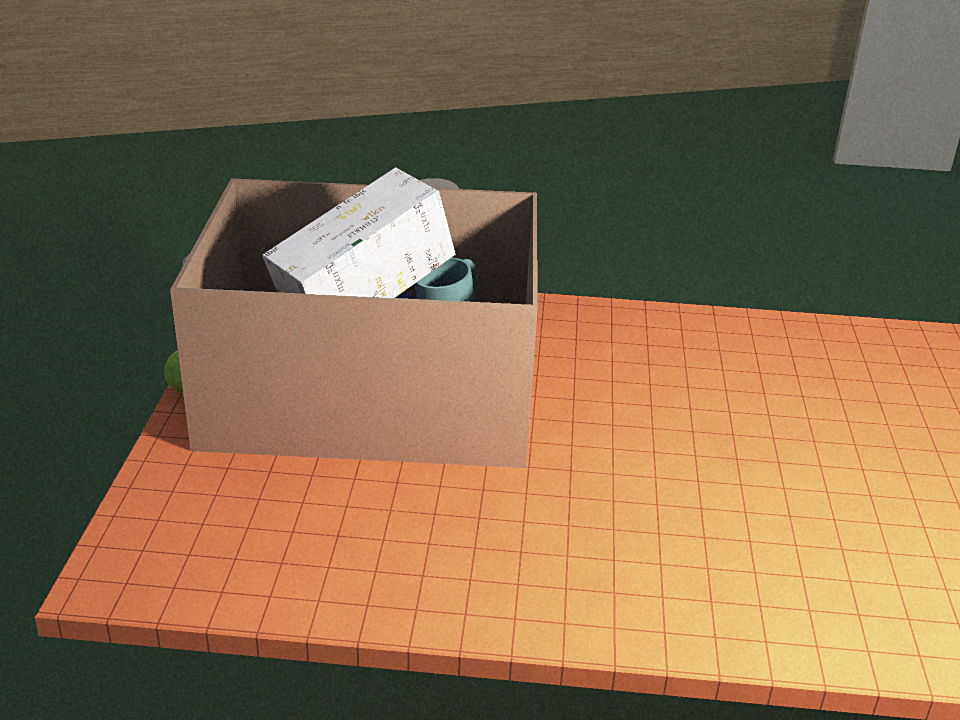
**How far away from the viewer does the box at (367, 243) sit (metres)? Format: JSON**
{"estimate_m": 1.29}

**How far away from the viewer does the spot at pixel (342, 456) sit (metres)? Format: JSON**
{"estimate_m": 1.37}

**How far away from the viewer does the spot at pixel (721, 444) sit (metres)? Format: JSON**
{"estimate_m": 1.42}

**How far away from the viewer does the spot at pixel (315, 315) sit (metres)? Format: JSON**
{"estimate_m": 1.26}

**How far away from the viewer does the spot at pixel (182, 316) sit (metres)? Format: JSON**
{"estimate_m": 1.27}

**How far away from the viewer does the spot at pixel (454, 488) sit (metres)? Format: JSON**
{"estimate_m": 1.33}

